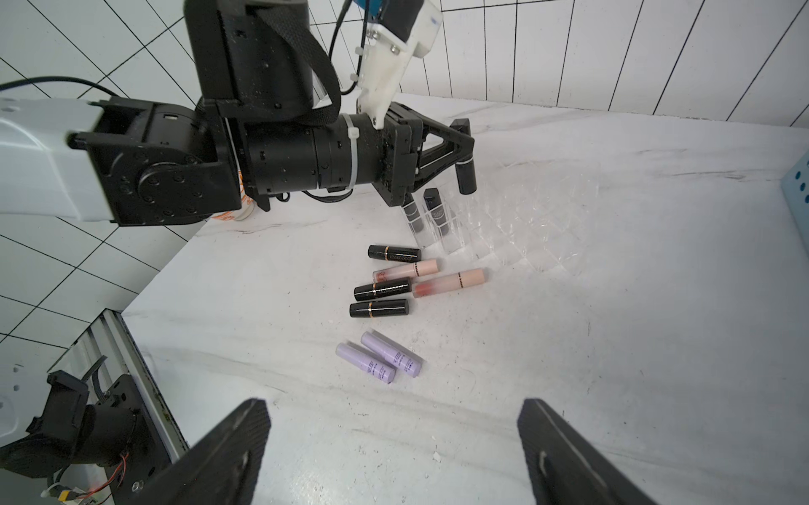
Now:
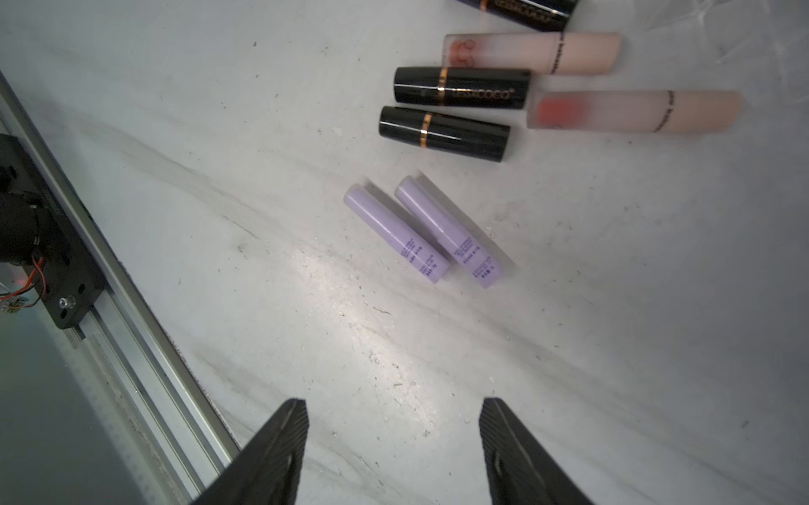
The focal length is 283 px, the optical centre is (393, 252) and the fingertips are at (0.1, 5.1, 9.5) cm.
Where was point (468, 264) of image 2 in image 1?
[401, 365]
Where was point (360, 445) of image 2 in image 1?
out of view
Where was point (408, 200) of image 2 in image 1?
[367, 342]
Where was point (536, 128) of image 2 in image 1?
[418, 297]
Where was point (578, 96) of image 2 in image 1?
[428, 281]
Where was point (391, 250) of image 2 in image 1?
[363, 373]
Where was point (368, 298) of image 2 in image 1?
[354, 408]
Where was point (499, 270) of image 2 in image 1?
[419, 366]
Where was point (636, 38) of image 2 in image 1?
[446, 257]
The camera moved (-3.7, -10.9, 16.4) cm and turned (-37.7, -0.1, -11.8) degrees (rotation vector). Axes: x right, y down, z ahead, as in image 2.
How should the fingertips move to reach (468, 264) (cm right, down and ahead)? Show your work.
In image 1: (401, 365)
Lens distortion: small, but non-square pixels can throw off triangulation
Depth by eye ≈ 16.9 cm
Right of the camera = (x - centre x) * depth / focal length = (468 - 393) * 16.9 / 283 = 4.5 cm
Down from the camera = (y - centre y) * depth / focal length = (264 - 252) * 16.9 / 283 = 0.7 cm
From the fingertips = (right, down, depth) - fingertips = (4.5, 0.7, 16.9) - (0.1, 5.1, 9.5) = (4.4, -4.4, 7.4) cm
Would the fingertips close on that exact spot? no
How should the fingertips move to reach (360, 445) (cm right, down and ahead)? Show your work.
In image 1: out of view, so can't triangulate
Depth by eye ≈ 20.8 cm
Right of the camera ≈ -2.4 cm
Down from the camera ≈ 13.2 cm
From the fingertips = (right, down, depth) - fingertips = (-2.4, 13.2, 20.8) - (0.1, 5.1, 9.5) = (-2.5, 8.1, 11.3) cm
Would the fingertips close on that exact spot? no
